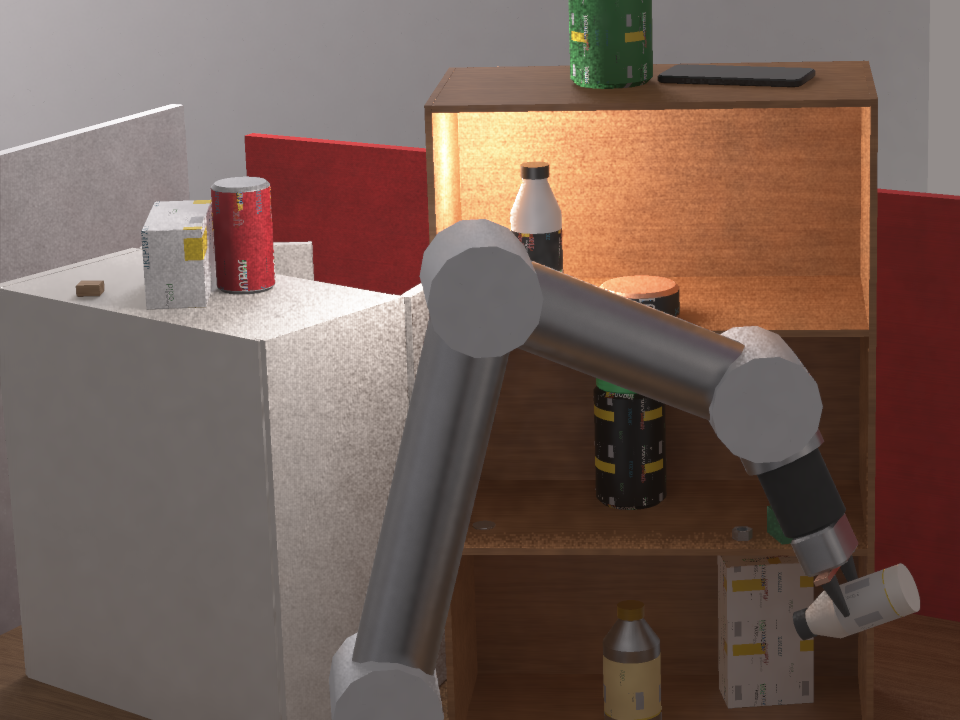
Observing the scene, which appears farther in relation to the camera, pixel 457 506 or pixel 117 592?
pixel 117 592

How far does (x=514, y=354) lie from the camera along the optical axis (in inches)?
117.88

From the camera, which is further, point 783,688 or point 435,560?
point 783,688

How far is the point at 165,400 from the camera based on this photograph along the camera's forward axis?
2.88m

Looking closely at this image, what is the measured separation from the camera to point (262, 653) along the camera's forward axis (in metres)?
2.88

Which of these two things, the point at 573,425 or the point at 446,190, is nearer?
the point at 446,190

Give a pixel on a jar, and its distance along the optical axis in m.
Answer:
(629, 448), 2.896 m

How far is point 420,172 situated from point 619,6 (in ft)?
2.63

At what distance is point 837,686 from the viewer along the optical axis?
303.2 cm

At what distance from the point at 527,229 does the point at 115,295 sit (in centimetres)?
51.9

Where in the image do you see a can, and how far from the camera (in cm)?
[243, 235], 293.5 cm

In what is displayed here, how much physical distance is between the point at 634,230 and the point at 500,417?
0.877 feet

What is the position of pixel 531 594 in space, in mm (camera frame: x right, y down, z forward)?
(60, 272, 3072)

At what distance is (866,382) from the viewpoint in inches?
109.35

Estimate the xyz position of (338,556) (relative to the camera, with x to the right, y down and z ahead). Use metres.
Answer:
(-0.155, 0.215, 2.905)

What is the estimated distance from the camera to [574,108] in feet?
8.79

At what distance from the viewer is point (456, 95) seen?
2.75 m

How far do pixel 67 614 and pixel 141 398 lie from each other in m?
0.33

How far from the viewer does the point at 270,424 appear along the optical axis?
2.79 m
